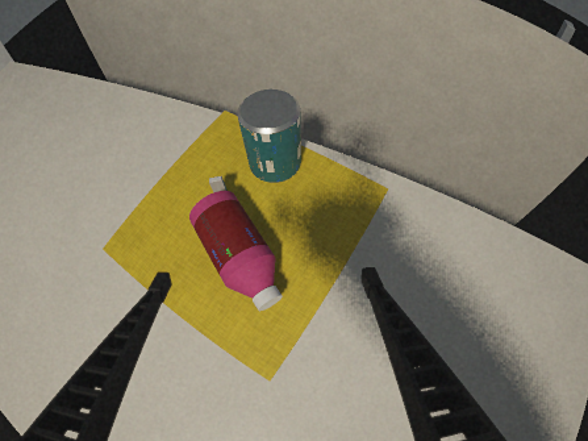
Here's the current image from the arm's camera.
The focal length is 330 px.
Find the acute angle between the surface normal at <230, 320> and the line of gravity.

About 0°.

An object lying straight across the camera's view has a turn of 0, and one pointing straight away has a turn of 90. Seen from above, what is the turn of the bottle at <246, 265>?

About 57°.

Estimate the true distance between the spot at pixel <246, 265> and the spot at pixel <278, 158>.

About 0.140 metres.

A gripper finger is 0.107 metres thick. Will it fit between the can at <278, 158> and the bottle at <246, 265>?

No.

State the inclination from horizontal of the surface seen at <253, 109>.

About 0°.

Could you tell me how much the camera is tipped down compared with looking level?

About 64°.

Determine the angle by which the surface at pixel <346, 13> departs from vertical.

About 0°.

